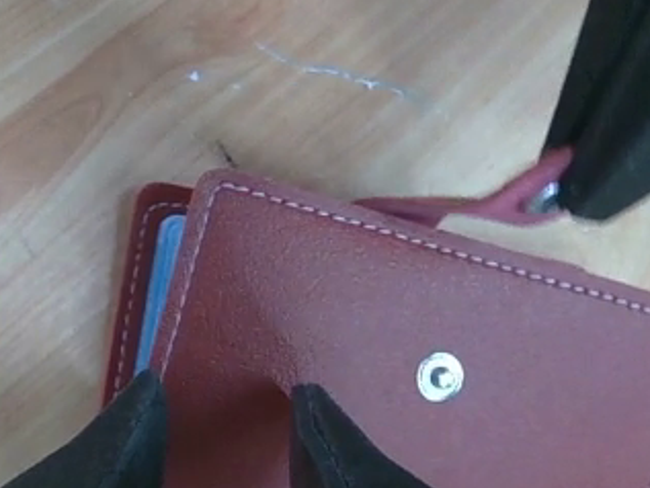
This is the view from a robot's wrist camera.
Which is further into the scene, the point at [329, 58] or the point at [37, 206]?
The point at [329, 58]
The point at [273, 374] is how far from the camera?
156mm
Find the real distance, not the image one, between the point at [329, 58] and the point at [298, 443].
98mm
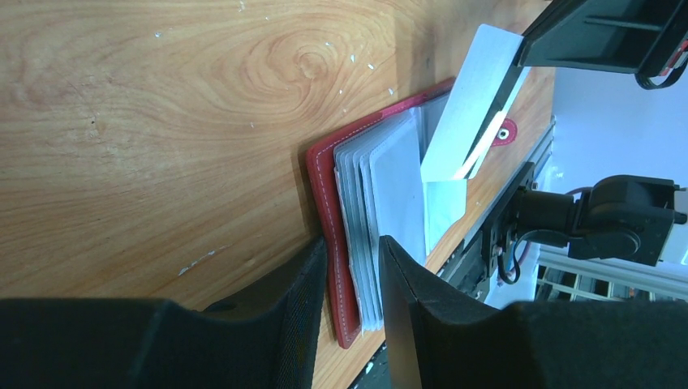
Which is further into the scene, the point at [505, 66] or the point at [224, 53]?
The point at [505, 66]
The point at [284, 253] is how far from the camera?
136mm
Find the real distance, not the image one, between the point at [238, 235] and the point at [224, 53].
57mm
